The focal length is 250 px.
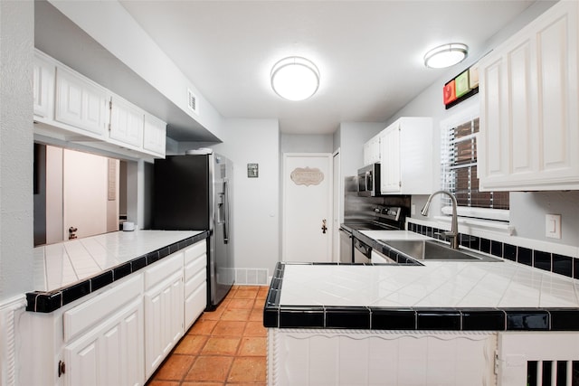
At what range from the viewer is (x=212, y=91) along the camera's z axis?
2.84 metres

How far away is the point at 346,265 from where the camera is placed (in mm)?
1398

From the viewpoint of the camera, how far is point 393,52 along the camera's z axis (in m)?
2.05

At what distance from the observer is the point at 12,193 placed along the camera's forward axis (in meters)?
0.98

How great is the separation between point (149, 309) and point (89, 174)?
5.87 ft

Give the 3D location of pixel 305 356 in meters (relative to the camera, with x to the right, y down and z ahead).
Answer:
(0.05, 0.56, 0.88)

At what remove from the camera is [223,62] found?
2215 millimetres

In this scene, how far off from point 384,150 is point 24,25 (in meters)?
2.93

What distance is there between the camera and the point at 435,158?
8.39 ft

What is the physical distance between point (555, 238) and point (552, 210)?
15 cm

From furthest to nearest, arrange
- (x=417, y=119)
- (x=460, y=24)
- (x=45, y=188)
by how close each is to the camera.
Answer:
(x=417, y=119) → (x=45, y=188) → (x=460, y=24)

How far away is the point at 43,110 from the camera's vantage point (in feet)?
4.58

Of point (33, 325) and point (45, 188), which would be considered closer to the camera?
point (33, 325)

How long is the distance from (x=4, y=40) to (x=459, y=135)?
2856mm

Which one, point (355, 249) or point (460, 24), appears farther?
point (355, 249)

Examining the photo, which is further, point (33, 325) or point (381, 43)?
point (381, 43)

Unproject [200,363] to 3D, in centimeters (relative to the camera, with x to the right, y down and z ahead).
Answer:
(-70, 135, 201)

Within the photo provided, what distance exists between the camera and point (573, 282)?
1191 mm

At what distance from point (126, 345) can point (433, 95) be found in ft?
10.7

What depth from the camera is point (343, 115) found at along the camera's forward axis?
3.62 meters

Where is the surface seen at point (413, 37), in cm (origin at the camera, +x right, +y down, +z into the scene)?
(90, -113, 185)

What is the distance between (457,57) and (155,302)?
9.62ft

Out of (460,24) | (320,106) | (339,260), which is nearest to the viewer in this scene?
(460,24)
